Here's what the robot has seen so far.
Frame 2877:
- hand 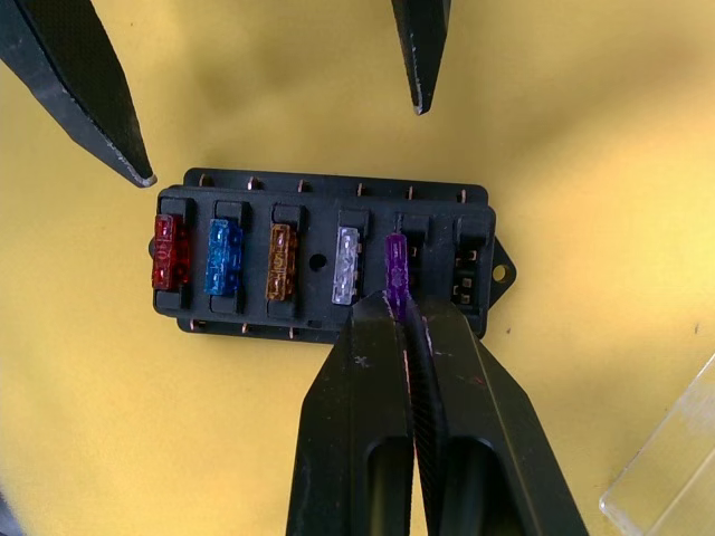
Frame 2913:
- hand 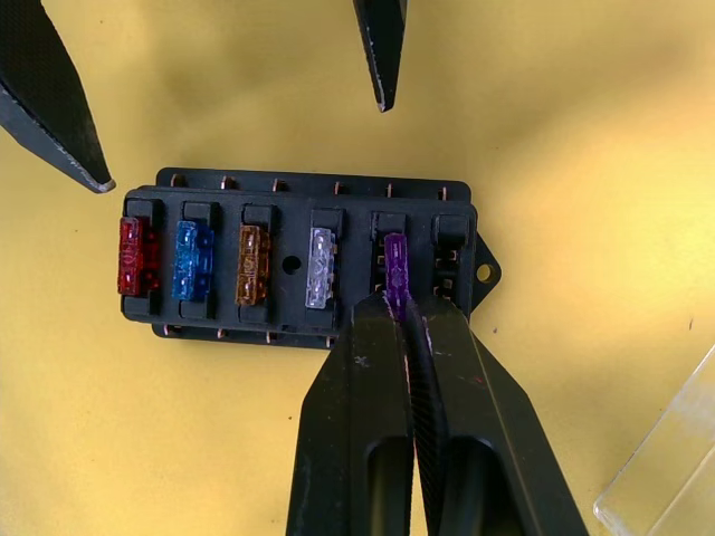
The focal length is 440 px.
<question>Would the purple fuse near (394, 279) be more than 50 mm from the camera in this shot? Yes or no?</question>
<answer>Yes</answer>
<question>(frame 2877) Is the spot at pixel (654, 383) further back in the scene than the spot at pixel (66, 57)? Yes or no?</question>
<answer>Yes</answer>
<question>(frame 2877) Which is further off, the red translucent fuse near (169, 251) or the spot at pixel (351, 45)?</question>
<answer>spot at pixel (351, 45)</answer>
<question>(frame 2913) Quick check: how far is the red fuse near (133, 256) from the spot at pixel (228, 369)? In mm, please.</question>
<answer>48</answer>
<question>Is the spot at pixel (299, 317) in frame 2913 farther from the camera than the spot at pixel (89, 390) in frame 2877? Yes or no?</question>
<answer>No</answer>
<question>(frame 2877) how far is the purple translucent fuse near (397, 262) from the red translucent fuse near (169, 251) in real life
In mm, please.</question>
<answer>63</answer>
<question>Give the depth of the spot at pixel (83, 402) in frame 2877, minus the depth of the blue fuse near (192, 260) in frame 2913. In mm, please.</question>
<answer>39</answer>
